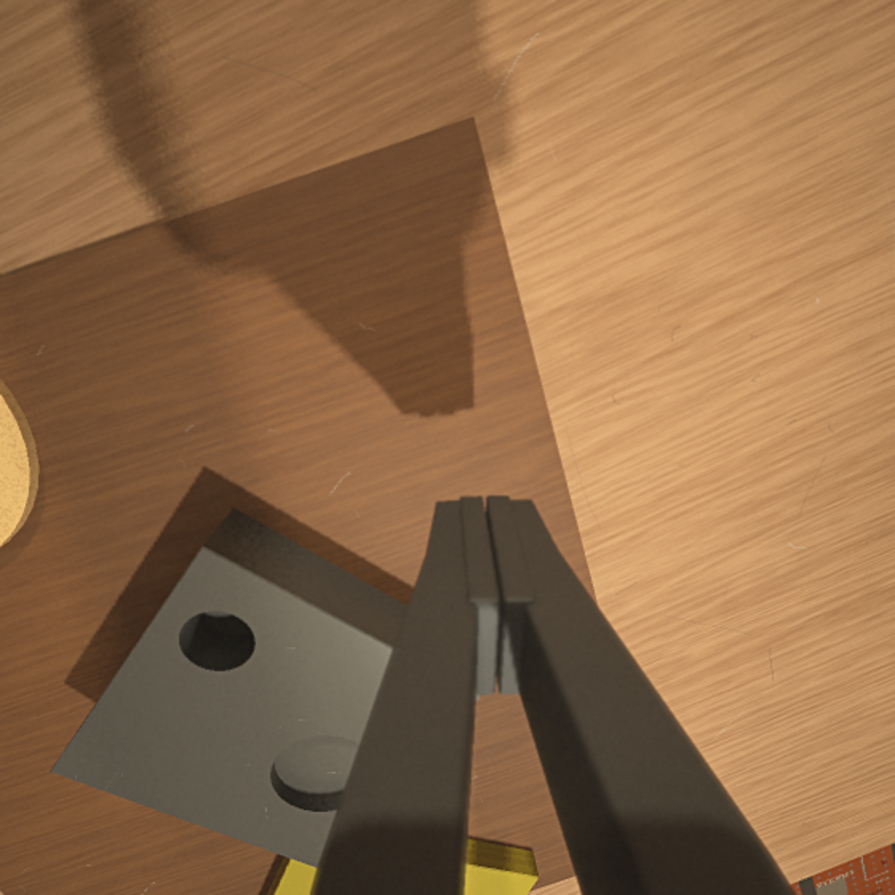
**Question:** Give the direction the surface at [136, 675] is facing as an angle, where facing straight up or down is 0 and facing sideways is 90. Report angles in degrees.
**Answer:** 0°

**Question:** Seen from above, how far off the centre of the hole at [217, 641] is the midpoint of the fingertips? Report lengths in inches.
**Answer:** 3.7 in

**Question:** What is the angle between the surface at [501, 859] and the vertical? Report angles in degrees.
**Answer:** 0°

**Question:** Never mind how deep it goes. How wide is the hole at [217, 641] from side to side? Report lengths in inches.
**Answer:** 0.9 in

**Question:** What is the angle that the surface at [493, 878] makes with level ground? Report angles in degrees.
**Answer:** 1°

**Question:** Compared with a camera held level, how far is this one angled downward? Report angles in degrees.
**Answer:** 71°

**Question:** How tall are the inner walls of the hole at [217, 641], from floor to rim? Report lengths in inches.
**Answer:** 0.7 in

